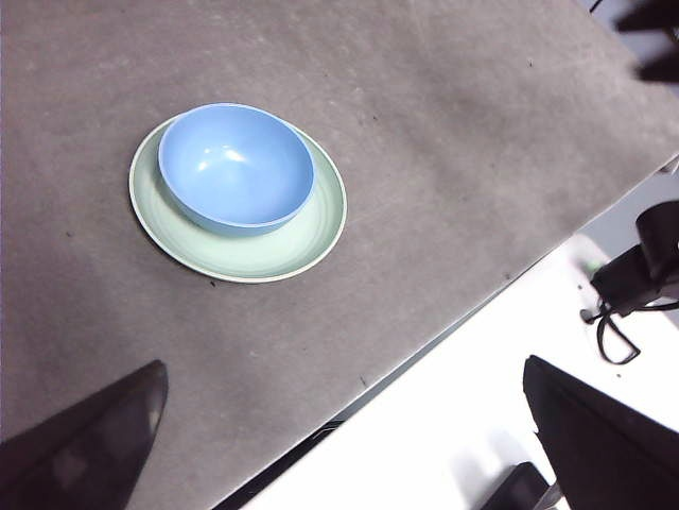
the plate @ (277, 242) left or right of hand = Left.
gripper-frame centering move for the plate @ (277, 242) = Left: 68 mm; down: 78 mm.
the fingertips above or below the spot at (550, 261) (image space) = Below.
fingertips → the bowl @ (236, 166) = 394 mm.
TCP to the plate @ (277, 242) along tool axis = 327 mm.
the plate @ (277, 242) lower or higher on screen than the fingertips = Higher.
